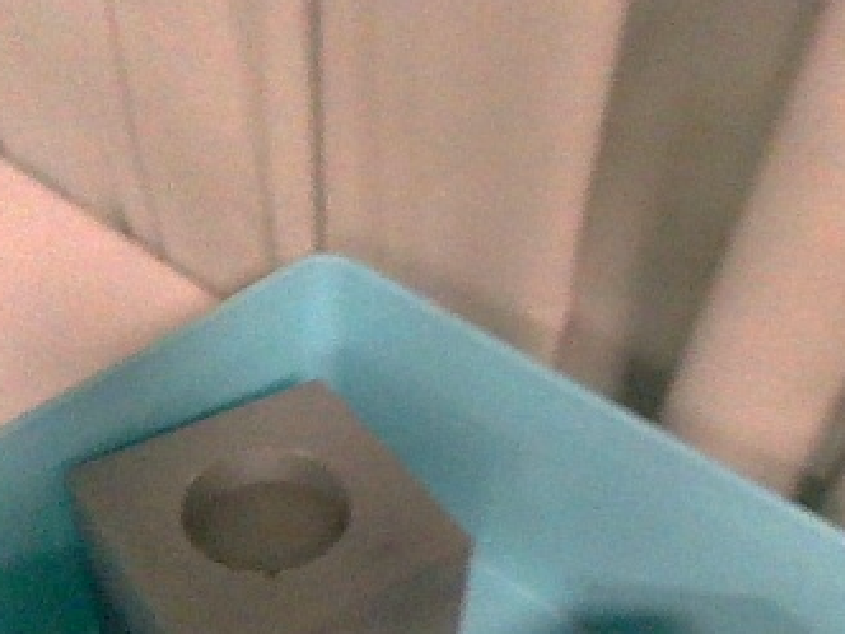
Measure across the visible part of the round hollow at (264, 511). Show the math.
Real size ≈ 5.2 cm
Edge pixels: (181, 511), (349, 511)
Size in pixels = 349 − 181 = 168 px
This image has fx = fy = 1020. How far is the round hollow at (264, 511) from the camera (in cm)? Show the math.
Depth = focal length × real size / size in pixels = 1020 × 5.2 / 168 = 31.6 cm
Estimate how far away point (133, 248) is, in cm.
53.6
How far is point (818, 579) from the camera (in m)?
0.321
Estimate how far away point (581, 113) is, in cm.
31.9
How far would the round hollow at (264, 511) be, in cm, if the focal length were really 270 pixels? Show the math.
Depth = focal length × real size / size in pixels = 270 × 5.2 / 168 = 8.4 cm
